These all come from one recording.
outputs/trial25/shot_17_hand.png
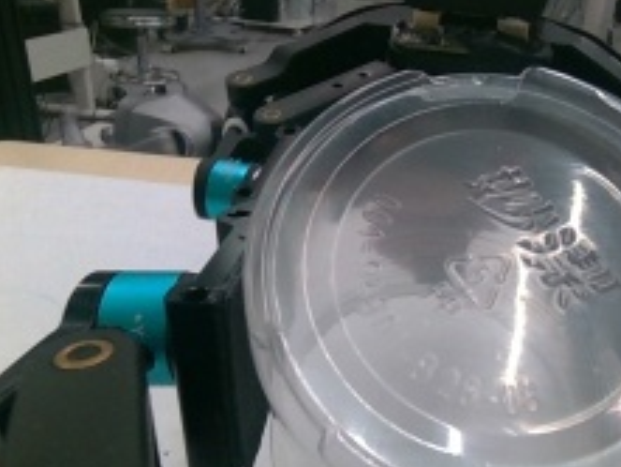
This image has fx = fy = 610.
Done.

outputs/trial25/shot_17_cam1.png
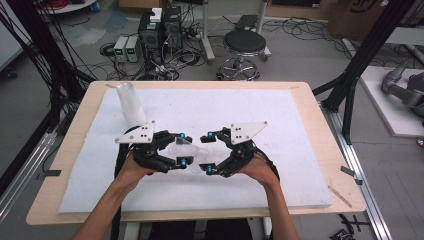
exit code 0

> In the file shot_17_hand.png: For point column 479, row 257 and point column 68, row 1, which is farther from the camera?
It's point column 68, row 1.
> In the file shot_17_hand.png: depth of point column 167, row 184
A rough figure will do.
Its depth is about 590 millimeters.
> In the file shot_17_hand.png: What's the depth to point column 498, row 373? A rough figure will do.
Somewhere near 73 millimeters.
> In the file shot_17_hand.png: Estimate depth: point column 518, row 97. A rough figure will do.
83 millimeters from the camera.
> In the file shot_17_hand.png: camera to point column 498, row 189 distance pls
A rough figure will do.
Approximately 81 millimeters.
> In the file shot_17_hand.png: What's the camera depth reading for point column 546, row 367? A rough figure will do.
Around 73 millimeters.
